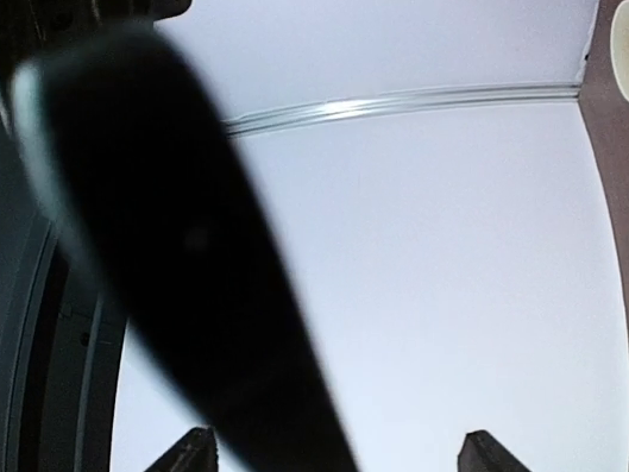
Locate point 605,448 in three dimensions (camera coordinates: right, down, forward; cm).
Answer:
(41.2, 30.3, 40.7)

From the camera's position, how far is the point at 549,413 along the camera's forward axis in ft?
1.532

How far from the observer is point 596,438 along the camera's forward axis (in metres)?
0.421

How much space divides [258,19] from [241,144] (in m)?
0.334

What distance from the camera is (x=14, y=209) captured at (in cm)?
205.1

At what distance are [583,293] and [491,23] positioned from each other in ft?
1.525

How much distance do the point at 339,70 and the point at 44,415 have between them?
2421 millimetres

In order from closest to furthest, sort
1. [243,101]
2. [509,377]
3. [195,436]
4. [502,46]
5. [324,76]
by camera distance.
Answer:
[195,436] < [509,377] < [502,46] < [324,76] < [243,101]

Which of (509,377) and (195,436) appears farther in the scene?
(509,377)

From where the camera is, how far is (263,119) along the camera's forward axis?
0.884 m

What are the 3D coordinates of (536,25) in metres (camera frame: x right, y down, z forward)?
(0.372, -0.362, 0.544)

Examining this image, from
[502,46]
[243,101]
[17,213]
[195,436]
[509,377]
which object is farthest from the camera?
[17,213]

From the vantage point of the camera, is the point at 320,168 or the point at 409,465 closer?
the point at 409,465

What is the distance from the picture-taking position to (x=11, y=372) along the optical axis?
1.782 metres

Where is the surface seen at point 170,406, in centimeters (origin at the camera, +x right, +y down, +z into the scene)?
(-25.5, 29.5, 62.9)

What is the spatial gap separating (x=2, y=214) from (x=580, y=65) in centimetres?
281.9

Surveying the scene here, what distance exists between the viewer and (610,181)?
49.2 centimetres

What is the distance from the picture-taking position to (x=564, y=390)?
47.0 centimetres

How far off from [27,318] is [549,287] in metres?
2.533

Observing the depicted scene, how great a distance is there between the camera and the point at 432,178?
2.266 feet

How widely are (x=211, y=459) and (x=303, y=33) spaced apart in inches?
27.58

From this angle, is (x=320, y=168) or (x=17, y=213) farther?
(x=17, y=213)

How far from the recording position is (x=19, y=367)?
1820mm
